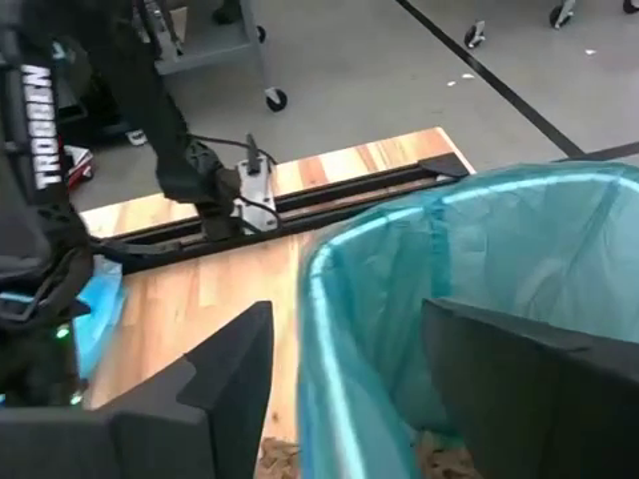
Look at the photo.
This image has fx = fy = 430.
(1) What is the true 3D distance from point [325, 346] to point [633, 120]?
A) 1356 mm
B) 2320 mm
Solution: B)
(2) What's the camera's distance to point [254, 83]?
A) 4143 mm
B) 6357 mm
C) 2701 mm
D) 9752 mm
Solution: C)
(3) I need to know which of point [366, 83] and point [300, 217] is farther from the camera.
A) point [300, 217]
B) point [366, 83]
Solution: B)
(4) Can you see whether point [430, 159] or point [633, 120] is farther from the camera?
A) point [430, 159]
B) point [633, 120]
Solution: B)
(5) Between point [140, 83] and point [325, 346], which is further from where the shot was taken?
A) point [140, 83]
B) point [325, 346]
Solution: A)
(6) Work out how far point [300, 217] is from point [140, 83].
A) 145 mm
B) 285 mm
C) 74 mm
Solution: B)
